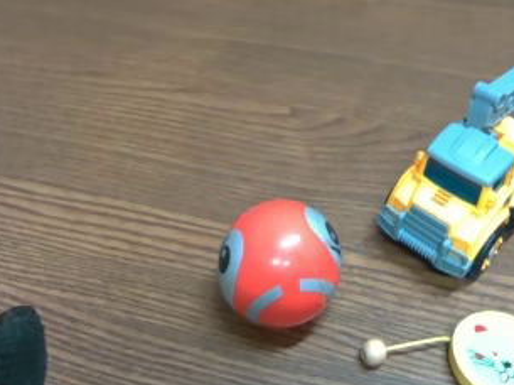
- Is the red ball too wide to fit in the gripper, which opens to 3 cm?
= yes
- Locate the red ball first; is the yellow truck on its left or right side in the image?
= right
- Ignoring horizontal offset, is the yellow truck down or up from the red ball in the frame?
= up
